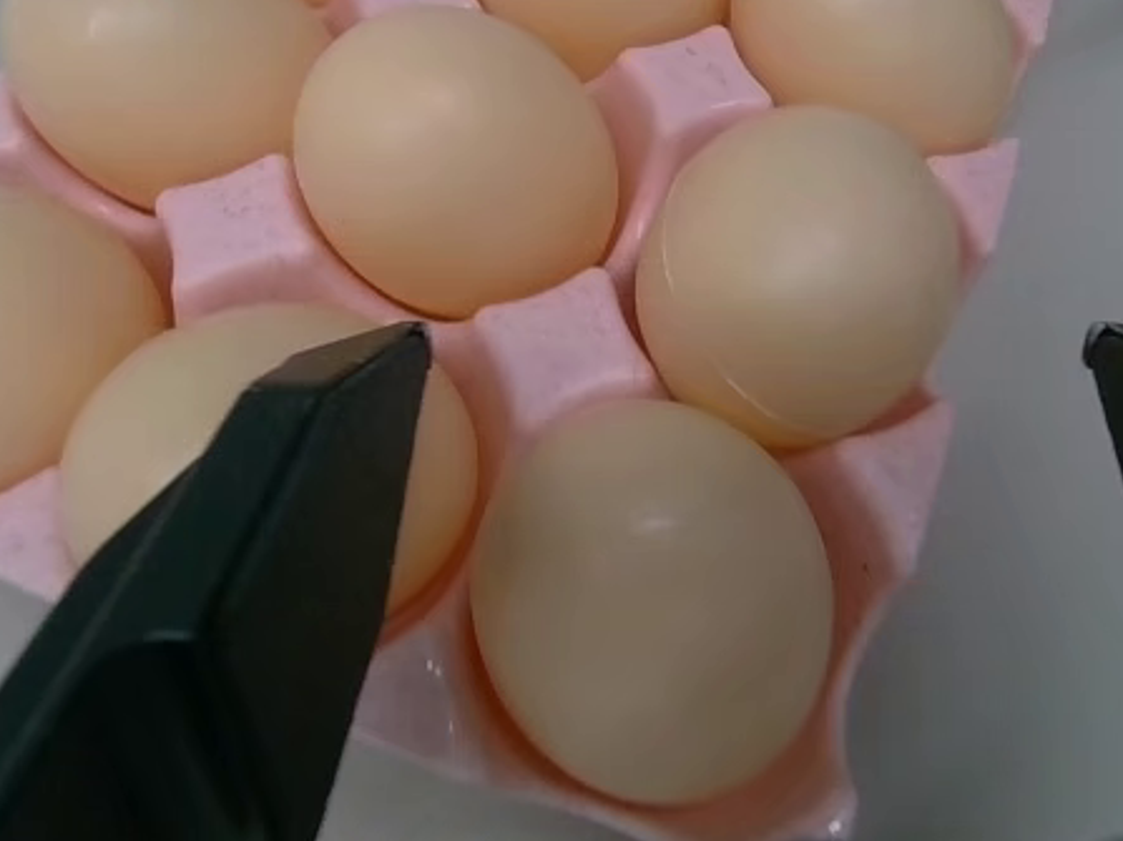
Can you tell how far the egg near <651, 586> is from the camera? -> Maybe 9.4 cm.
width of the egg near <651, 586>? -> Just about 3.9 cm.
